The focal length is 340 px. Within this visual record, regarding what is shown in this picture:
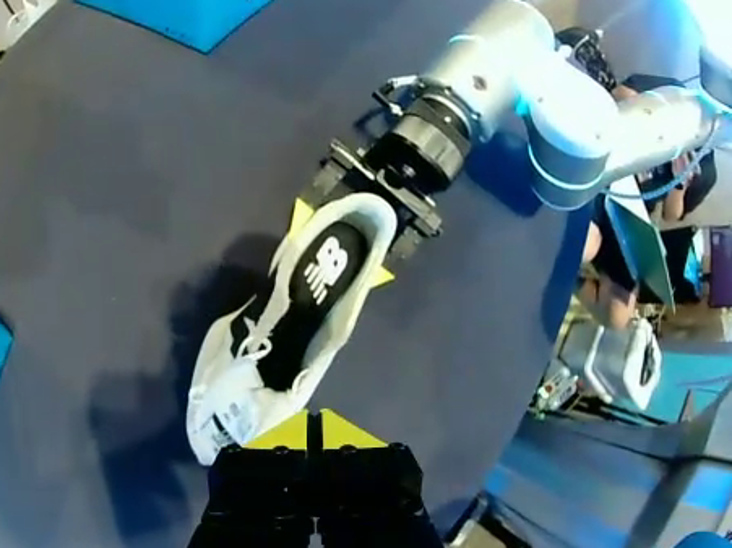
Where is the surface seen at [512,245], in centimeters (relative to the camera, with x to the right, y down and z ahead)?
(21.0, -4.0, 45.9)

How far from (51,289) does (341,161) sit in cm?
33.5

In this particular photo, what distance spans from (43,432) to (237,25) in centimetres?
55.9

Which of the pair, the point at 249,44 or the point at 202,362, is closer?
the point at 202,362

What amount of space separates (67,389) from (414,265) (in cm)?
42.2

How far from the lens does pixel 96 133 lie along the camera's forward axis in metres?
0.273

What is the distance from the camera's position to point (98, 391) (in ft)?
0.858

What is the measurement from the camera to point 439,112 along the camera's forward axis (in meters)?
0.270

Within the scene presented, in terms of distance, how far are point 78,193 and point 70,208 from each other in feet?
0.061

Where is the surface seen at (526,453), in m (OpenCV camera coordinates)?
(0.393, 0.411, 0.666)

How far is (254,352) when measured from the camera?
0.255m

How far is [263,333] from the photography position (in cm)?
25.2

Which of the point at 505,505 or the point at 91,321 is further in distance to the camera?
the point at 505,505

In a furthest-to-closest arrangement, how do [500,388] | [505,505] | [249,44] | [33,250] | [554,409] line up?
[554,409]
[505,505]
[500,388]
[249,44]
[33,250]

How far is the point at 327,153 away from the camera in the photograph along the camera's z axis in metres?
0.370

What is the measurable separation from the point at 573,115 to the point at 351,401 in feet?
1.245

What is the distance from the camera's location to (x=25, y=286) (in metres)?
0.234

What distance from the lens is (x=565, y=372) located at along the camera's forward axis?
1059mm

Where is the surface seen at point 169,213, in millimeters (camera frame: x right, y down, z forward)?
(-197, -64, 304)

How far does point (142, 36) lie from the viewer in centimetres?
29.3

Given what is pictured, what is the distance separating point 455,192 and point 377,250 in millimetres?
200

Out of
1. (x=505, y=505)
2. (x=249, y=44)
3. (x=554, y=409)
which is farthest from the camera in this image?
(x=554, y=409)

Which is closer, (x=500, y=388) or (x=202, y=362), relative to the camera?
(x=202, y=362)
